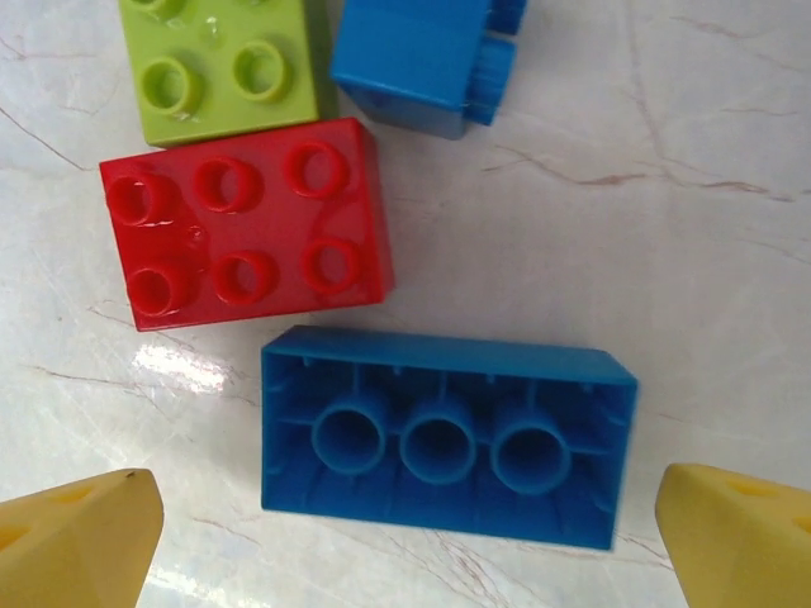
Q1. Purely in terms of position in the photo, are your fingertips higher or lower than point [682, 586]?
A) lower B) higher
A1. B)

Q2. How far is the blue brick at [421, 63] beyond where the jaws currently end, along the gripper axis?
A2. 0.7 cm

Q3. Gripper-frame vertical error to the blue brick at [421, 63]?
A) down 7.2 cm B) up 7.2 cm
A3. B)

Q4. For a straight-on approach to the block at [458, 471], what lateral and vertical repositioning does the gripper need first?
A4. Right 0.8 cm, up 1.0 cm

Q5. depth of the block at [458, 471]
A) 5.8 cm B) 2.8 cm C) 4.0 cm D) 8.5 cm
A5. D)

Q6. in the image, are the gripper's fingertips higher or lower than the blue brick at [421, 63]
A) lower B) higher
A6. A)

